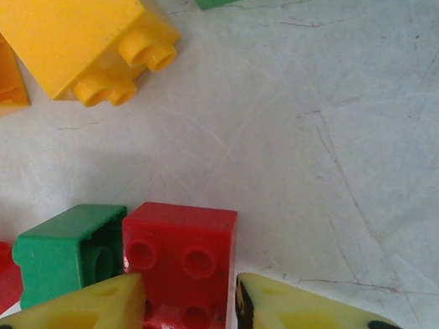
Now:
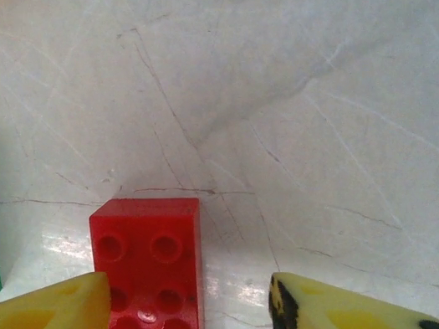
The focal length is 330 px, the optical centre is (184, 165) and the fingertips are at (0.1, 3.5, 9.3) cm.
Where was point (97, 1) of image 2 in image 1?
[276, 80]
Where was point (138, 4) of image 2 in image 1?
[324, 85]
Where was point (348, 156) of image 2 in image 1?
out of view
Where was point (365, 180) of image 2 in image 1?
out of view
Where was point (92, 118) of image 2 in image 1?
[258, 202]
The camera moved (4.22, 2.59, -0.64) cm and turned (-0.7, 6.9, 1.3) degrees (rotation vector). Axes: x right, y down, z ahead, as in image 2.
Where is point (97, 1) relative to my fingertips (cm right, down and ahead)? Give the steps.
In image 1: (276, 80)
Lens distortion: small
Corrected for the turn = (276, 80) rotated by (0.7, -6.9, -1.3) degrees = (233, 76)
Disparity in x = 233 − 97 = 136 px
Pixels from centre = 233 − 184 = 49 px
Depth = (focal length × move right − pixels from centre × move ahead) ÷ disparity = (330 × 4.22 − 49 × (-0.64)) ÷ 136 = (1392.6 − (-31.36)) ÷ 136 = 1423.96 ÷ 136 = 10.5 cm
Right of the camera = (x − centre x) × depth ÷ focal length = (97 − 184) × 10.5 ÷ 330 = -2.8 cm
Down from the camera = (y − centre y) × depth ÷ focal length = (1 − 165) × 10.5 ÷ 330 = -5.2 cm
From the fingertips = (right, down, depth) − fingertips = (-2.8, -5.2, 10.5) − (0.1, 3.5, 9.3) = (-2.9, -8.7, 1.2) cm
Would the fingertips close on that exact spot? no
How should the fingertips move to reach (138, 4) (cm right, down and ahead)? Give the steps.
In image 1: (324, 85)
Lens distortion: small
Corrected for the turn = (324, 85) rotated by (0.7, -6.9, -1.3) degrees = (278, 82)
Disparity in x = 278 − 138 = 140 px
Pixels from centre = 278 − 184 = 94 px
Depth = (focal length × move right − pixels from centre × move ahead) ÷ disparity = (330 × 4.22 − 94 × (-0.64)) ÷ 140 = (1392.6 − (-60.16)) ÷ 140 = 1452.76 ÷ 140 = 10.4 cm
Right of the camera = (x − centre x) × depth ÷ focal length = (138 − 184) × 10.4 ÷ 330 = -1.4 cm
Down from the camera = (y − centre y) × depth ÷ focal length = (4 − 165) × 10.4 ÷ 330 = -5.1 cm
From the fingertips = (right, down, depth) − fingertips = (-1.4, -5.1, 10.4) − (0.1, 3.5, 9.3) = (-1.5, -8.6, 1.1) cm
Would the fingertips close on that exact spot? no
